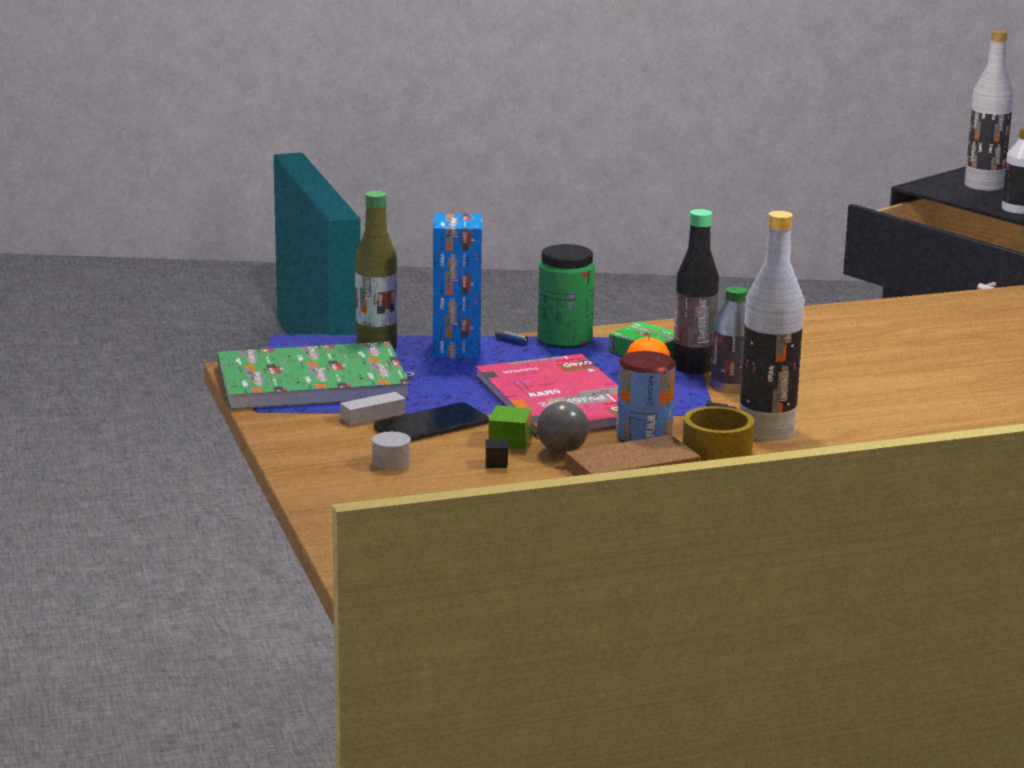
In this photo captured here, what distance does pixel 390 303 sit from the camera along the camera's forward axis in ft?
10.241

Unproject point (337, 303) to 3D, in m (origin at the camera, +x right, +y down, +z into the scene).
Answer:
(-0.404, -0.186, 4.996)

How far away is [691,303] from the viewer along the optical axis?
304.3 centimetres

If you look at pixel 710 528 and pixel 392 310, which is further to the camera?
pixel 392 310

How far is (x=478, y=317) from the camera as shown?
3100 millimetres

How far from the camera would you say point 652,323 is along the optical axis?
327.9cm

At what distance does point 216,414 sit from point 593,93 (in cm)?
150.0

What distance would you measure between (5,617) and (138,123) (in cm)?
221.5

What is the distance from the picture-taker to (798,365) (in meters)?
2.838

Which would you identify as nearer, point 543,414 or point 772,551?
point 772,551

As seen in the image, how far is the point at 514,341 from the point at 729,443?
1.709ft

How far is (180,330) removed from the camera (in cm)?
551.8

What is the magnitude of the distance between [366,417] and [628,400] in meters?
0.356

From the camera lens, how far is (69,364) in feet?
17.317

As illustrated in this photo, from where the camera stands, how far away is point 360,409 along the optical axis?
9.451ft

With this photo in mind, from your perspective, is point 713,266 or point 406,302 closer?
point 713,266

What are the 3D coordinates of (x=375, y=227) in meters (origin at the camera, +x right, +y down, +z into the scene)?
(-0.195, -0.224, 3.086)
